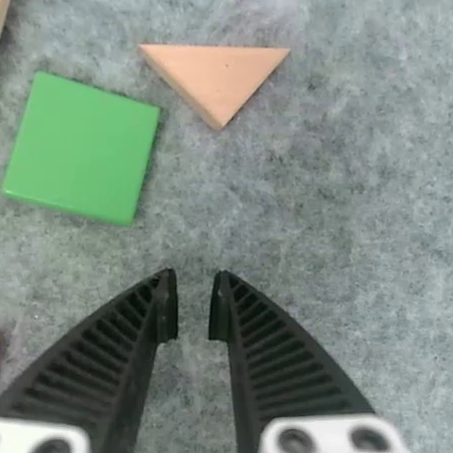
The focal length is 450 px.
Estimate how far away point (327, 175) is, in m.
0.148
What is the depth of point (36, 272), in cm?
12.4
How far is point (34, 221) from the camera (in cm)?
12.5
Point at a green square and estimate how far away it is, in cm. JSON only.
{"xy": [82, 147], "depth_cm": 12.0}
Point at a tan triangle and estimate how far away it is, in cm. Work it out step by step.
Location: (216, 74)
Edge pixels: (212, 127), (214, 46)
Apparent size = √((214 − 212)² + (127 − 46)²) = 81 px
True size ≈ 2.3 cm
Distance = focal length × true size / apparent size = 450 × 2.3 / 81 = 12.8 cm
